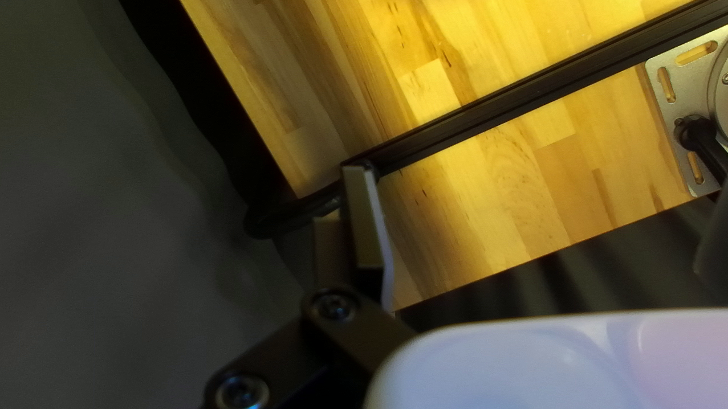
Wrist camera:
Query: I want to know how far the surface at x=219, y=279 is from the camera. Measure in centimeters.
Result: I'd say 54.1 centimeters.
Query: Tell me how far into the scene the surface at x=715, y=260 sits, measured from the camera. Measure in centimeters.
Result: Estimated at 15.6 centimeters.
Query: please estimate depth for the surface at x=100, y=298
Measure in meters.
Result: 0.386 meters.
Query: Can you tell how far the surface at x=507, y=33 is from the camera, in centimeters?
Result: I'd say 46.5 centimeters.
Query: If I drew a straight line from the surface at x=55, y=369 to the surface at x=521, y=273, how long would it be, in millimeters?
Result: Looks like 386 millimeters.
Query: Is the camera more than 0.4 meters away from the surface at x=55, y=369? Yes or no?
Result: no
